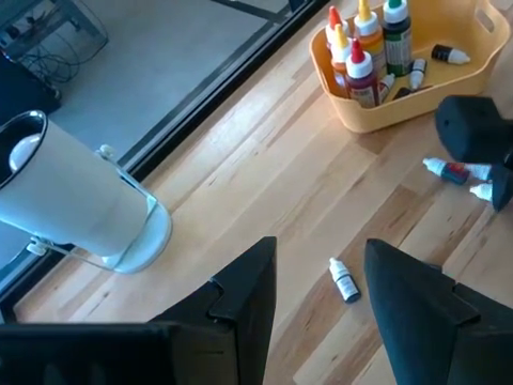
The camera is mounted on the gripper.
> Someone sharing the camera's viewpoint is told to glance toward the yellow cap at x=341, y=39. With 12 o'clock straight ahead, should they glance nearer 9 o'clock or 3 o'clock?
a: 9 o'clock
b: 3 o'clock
b: 3 o'clock
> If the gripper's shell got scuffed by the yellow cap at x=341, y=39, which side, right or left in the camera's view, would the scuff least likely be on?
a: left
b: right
a: left
